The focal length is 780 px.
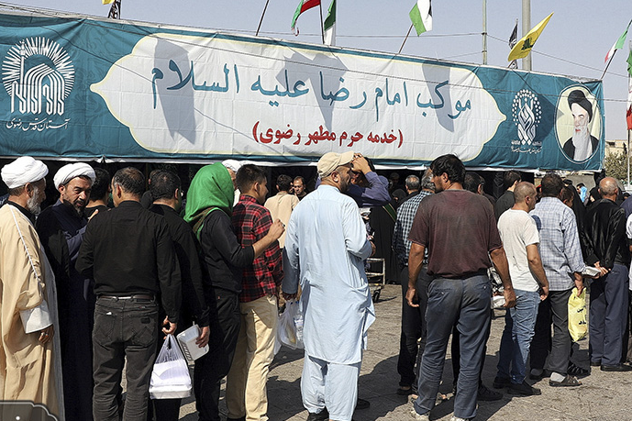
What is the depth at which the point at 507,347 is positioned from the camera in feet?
21.8

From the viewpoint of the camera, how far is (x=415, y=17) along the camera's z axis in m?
16.1

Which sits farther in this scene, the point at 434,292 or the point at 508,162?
the point at 508,162

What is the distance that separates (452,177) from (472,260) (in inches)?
27.1

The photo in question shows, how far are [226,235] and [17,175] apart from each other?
4.33 ft

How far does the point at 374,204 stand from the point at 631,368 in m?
5.29

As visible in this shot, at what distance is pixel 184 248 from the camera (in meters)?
4.80

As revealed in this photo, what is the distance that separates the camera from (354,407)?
539 centimetres

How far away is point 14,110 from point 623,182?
66.4m

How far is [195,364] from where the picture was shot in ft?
17.3

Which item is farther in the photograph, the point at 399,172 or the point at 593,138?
the point at 593,138

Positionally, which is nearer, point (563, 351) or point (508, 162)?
point (563, 351)

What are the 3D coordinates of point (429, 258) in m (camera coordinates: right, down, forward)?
(0.81, 0.34, 5.58)

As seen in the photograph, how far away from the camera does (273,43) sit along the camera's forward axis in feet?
43.4

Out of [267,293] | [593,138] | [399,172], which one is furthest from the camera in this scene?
[593,138]

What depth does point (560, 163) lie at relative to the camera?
18.5m

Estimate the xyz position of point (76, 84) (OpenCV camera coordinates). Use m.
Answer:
(-3.43, -1.81, 11.14)

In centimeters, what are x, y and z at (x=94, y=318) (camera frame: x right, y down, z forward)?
(-133, 65, 474)

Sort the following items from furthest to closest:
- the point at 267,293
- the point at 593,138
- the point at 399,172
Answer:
the point at 593,138 → the point at 399,172 → the point at 267,293

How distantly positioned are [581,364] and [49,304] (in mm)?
4727

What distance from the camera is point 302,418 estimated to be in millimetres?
5792

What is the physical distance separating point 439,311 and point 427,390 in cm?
59

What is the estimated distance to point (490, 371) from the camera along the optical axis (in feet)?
23.6
